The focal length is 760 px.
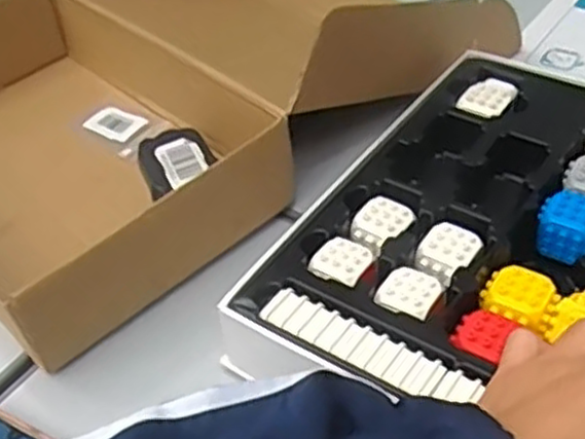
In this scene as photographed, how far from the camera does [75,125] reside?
59.8cm

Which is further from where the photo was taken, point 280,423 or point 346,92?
point 346,92

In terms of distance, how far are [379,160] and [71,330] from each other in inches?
8.47

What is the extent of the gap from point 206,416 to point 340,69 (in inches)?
10.87

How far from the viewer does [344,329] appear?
389 millimetres

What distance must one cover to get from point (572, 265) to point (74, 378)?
0.30 metres

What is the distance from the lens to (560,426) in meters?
0.28

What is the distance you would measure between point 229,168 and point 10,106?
277 mm

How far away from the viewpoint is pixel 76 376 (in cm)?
44.6

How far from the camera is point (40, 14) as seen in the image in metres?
0.64

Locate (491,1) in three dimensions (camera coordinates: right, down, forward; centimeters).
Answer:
(14.8, -16.2, 58.4)

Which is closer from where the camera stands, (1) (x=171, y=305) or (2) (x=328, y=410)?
(2) (x=328, y=410)

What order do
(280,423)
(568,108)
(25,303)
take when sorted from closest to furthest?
1. (280,423)
2. (25,303)
3. (568,108)

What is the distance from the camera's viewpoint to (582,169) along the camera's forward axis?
48.0 cm

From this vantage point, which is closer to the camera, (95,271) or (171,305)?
(95,271)

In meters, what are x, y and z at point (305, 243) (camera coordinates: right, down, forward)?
(0.007, 0.014, 0.435)

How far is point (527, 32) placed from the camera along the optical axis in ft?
2.18

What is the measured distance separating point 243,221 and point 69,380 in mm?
147

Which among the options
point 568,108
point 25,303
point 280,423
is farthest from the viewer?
point 568,108

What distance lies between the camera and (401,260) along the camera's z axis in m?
0.42

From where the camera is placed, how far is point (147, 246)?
43.5cm

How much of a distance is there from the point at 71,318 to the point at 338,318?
0.15m

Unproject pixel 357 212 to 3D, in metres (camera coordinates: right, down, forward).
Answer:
(0.038, -0.004, 0.454)
